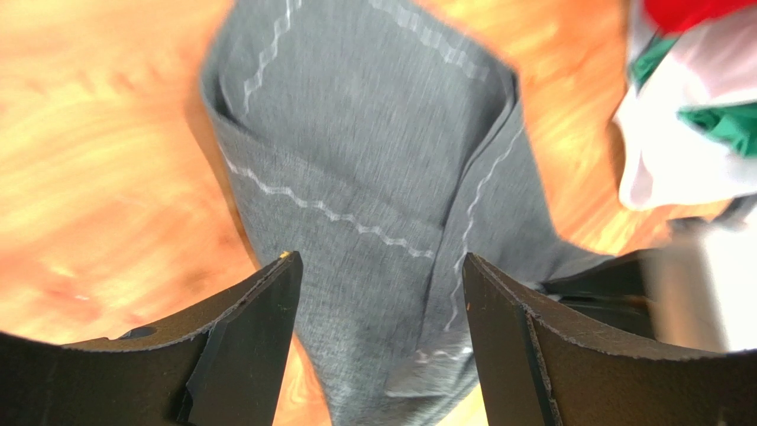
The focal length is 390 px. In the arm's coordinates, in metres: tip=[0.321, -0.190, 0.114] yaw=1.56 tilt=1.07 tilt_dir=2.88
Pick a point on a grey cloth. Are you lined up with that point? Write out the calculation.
Grey cloth: pixel (364, 104)
Where the gripper would land if it went straight down: (314, 266)
Error right in the picture ≈ 0.031 m
Error up in the picture ≈ 0.112 m
Picture right, in the arm's axes = (cos(yaw), sin(yaw)) = (cos(1.56), sin(1.56)) = (0.011, 1.000)
Picture up, in the arm's axes = (-sin(yaw), cos(yaw)) = (-1.000, 0.011)
Move = error right × picture right + error up × picture up = 0.031 × (0.011, 1.000) + 0.112 × (-1.000, 0.011) = (-0.112, 0.032) m
New position = tip + move = (0.321, -0.190) + (-0.112, 0.032) = (0.209, -0.158) m
Distance to move = √((-0.112)² + 0.032²) = 0.116 m
Lined up (within 0.02 m)? 0.116 ≥ 0.02, so no
